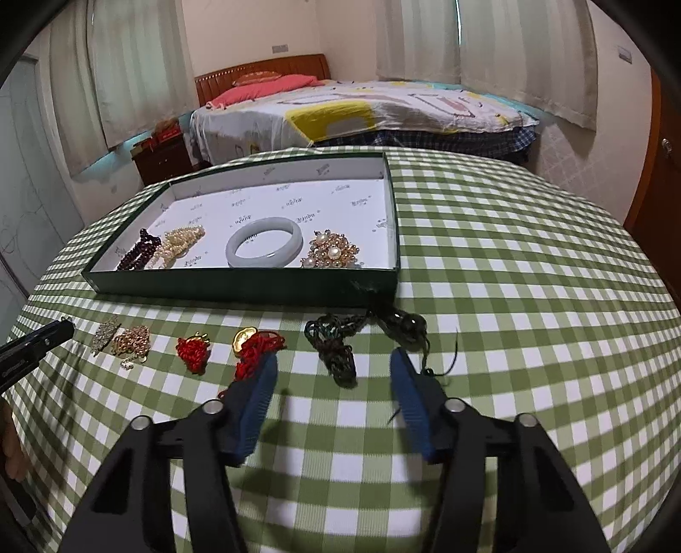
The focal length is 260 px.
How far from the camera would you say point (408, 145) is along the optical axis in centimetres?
62.1

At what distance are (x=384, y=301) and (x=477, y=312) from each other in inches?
2.61

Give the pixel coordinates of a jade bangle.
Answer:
(264, 243)

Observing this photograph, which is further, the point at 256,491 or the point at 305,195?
the point at 305,195

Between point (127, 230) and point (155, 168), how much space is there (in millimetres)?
1962

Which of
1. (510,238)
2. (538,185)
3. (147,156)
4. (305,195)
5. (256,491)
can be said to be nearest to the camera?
(256,491)

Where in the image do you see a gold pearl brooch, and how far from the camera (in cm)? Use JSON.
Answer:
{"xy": [334, 251], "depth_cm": 18.4}

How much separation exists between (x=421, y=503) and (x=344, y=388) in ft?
0.245

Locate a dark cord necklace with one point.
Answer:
(341, 345)

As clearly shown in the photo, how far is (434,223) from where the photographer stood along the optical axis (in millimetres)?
228

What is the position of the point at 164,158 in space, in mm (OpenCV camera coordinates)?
(-1339, -1069, 1570)

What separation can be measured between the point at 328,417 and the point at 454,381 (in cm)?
7.1

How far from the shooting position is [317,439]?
115mm

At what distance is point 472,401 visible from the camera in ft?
0.383

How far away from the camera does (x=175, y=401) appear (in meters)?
0.132

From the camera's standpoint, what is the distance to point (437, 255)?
197 millimetres

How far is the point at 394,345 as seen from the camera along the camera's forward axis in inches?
5.84

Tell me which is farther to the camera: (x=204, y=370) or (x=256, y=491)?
(x=204, y=370)

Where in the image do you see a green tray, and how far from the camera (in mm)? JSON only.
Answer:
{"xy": [238, 287], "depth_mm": 167}

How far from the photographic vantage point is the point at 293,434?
0.387 ft

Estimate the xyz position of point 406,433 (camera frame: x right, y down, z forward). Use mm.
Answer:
(37, 70, 112)
